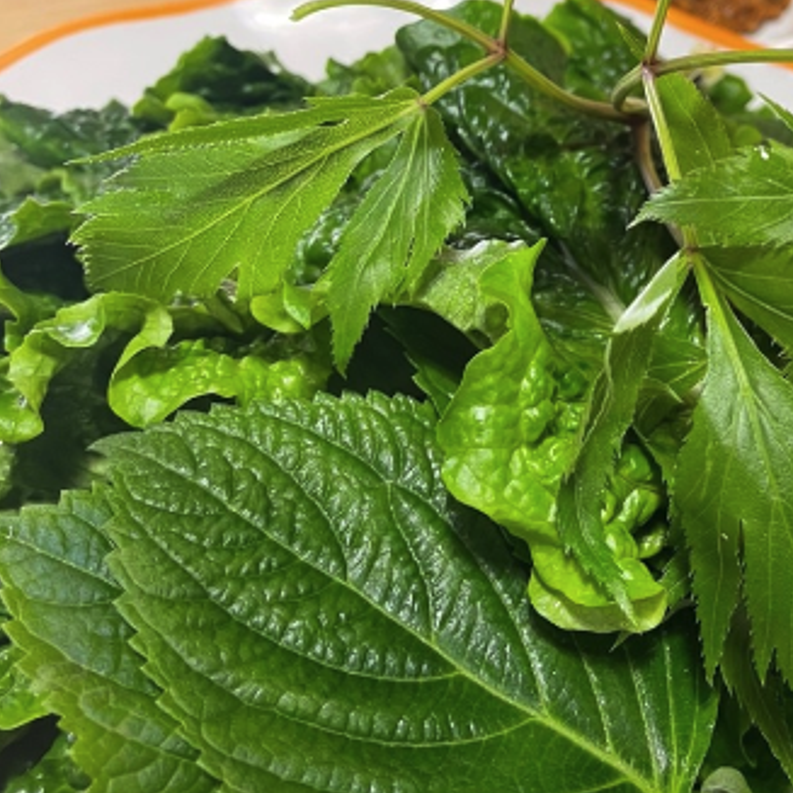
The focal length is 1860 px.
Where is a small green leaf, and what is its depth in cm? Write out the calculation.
Position in the image: (229, 197)
Edge pixels: (86, 270), (415, 105)
Size in the image = √((415 - 86)² + (270 - 105)²) = 368 px
Physical size ≈ 5.5 cm
Distance from the camera = focal length × physical size / size in the image = 1860 × 5.5 / 368 = 27.8 cm
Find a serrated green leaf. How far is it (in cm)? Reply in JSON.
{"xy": [428, 622], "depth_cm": 28.4}
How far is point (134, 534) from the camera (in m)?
0.275
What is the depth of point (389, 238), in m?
0.281
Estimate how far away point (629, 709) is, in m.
0.287
